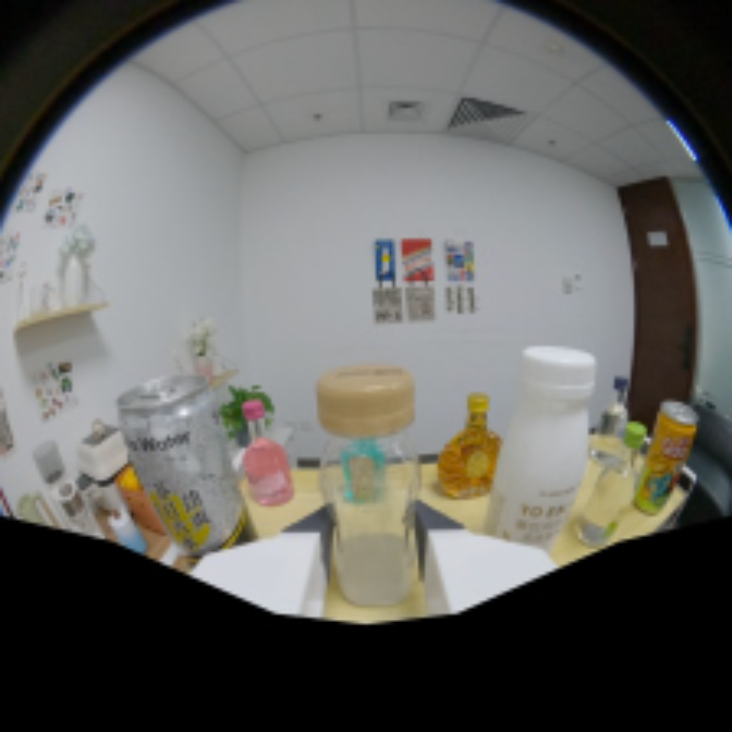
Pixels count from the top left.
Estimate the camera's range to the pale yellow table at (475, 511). Estimated at 0.214 m.
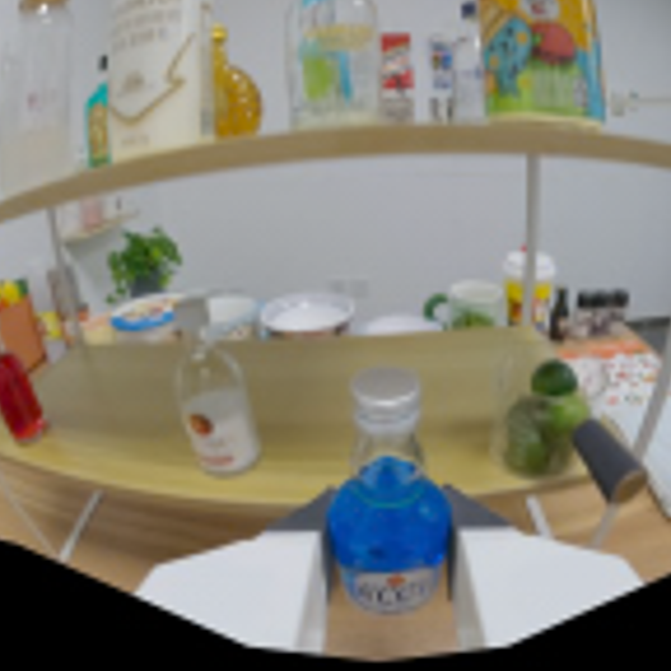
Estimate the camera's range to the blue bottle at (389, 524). Estimated at 0.097 m.
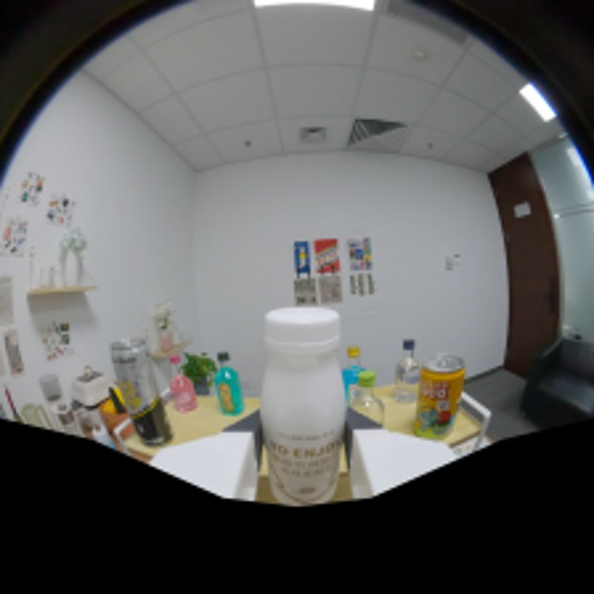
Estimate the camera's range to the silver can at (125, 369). Estimated at 0.201 m.
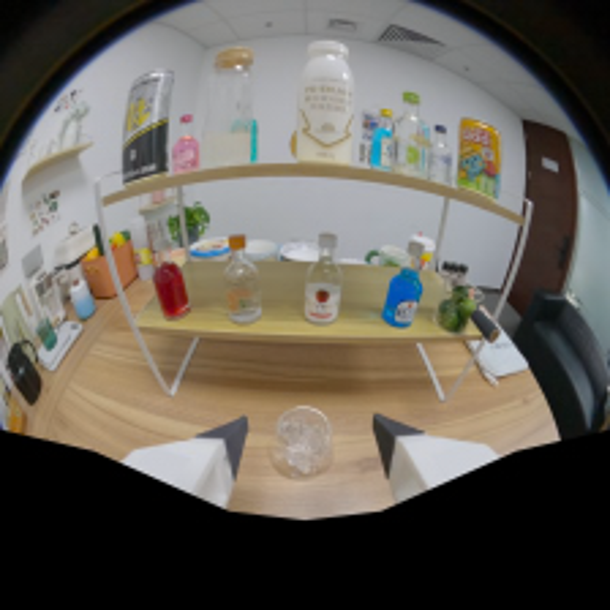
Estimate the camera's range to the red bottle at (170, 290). Estimated at 0.245 m.
